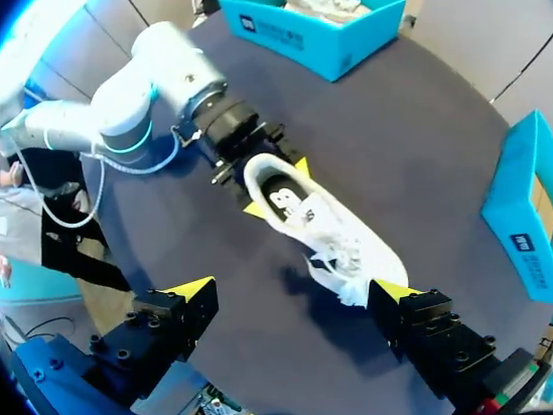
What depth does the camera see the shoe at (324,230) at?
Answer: 24.2 cm.
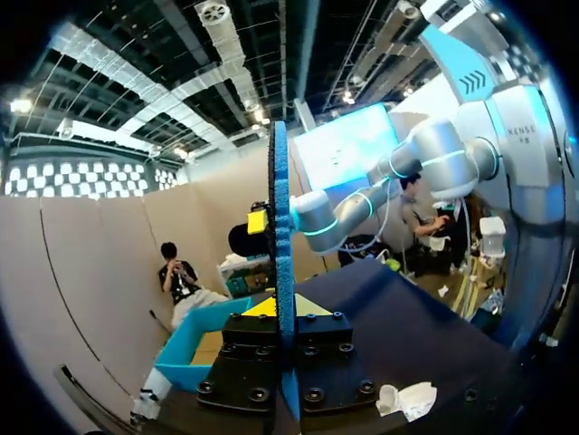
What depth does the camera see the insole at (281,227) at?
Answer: 7.6 cm.
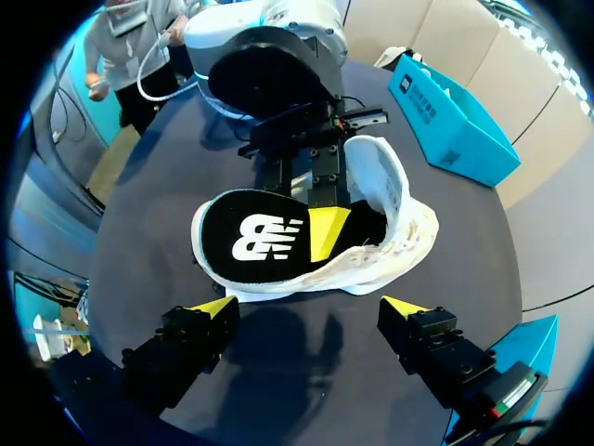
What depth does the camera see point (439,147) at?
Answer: 31.2 cm.
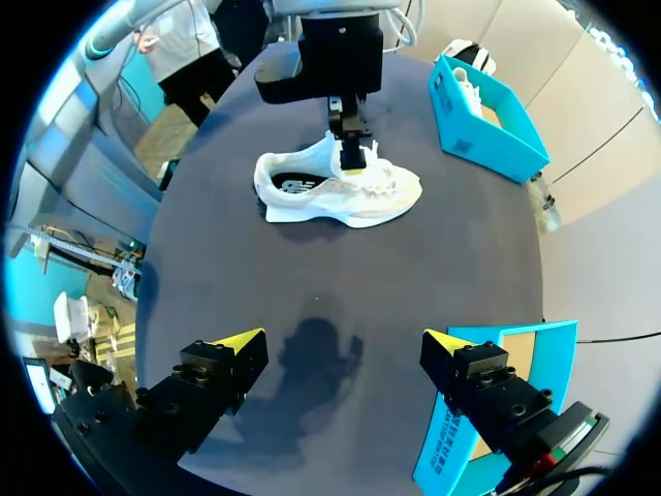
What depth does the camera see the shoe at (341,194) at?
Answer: 31.1 cm.
